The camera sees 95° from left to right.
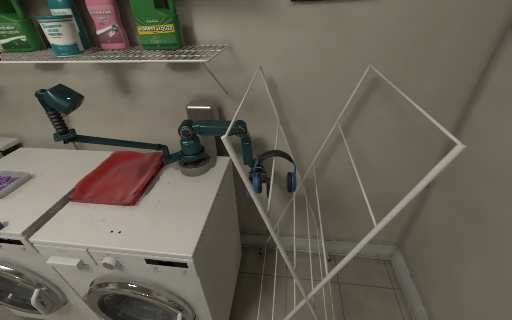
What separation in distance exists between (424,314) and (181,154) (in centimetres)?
148.5

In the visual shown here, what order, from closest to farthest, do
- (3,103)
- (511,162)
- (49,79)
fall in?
(511,162), (49,79), (3,103)

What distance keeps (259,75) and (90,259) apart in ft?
3.187

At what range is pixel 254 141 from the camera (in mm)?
1243

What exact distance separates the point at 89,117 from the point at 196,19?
32.60 inches

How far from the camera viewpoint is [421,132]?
3.603ft

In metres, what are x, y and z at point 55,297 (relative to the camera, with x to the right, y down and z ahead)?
(-0.911, 0.625, 1.065)

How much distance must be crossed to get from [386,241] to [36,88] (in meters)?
2.233

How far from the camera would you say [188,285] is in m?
0.856

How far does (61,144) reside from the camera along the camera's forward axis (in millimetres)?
1431

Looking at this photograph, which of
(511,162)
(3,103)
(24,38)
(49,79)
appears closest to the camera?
(511,162)

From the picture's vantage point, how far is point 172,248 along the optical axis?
76.5 centimetres

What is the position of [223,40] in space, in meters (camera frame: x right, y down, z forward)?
(-0.136, -0.502, 0.984)

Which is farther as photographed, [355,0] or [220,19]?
[220,19]

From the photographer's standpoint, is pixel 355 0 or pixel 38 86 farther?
pixel 38 86

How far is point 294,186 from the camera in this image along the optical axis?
2.840 ft

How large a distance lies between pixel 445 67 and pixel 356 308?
132.4 centimetres

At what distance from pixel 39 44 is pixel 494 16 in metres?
1.782

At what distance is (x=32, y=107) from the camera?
4.276 feet

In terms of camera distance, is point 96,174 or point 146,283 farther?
point 96,174

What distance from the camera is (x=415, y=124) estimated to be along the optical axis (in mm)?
1081

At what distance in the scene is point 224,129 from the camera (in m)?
0.993

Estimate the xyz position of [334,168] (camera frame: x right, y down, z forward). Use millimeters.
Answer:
(427, 46, 1274)
